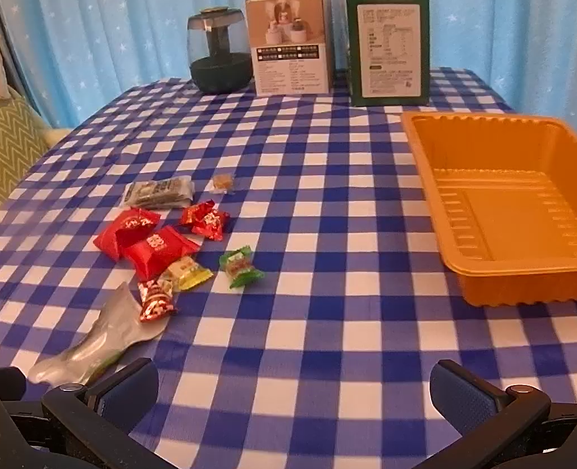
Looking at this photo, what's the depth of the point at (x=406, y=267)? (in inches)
13.7 inches

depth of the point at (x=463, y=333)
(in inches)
11.2 inches

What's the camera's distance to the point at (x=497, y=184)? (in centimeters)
43.6 centimeters

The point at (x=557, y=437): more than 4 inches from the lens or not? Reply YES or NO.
NO

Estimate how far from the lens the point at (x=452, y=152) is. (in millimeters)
458 millimeters

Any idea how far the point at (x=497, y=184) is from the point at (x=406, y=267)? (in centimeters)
18.4 centimeters

